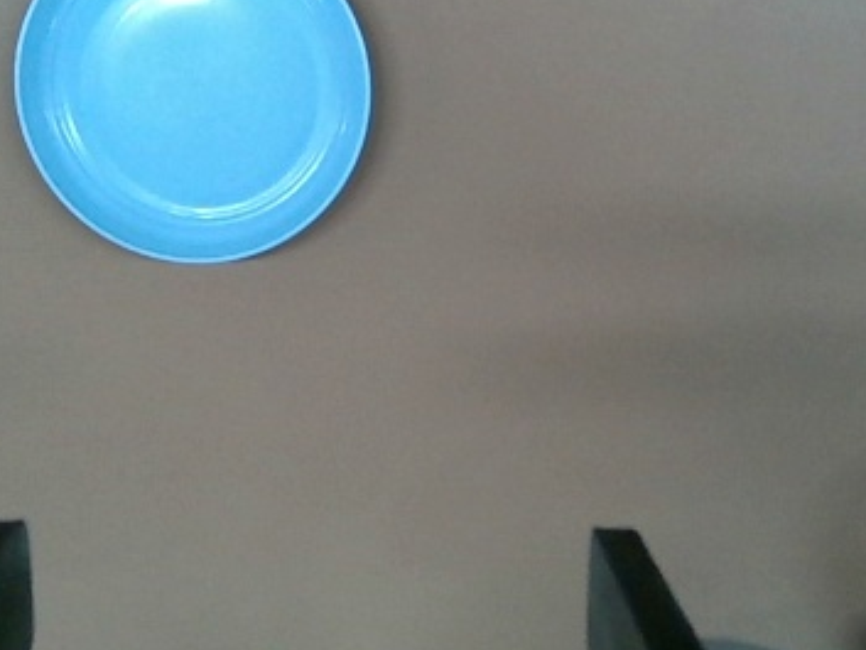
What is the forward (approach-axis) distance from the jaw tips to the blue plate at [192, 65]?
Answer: 0.395 m
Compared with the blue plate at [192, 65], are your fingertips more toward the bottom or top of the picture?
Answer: bottom
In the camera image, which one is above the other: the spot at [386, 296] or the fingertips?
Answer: the spot at [386, 296]
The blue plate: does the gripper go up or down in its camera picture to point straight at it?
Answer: up
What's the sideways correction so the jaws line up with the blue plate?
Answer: left 0.094 m
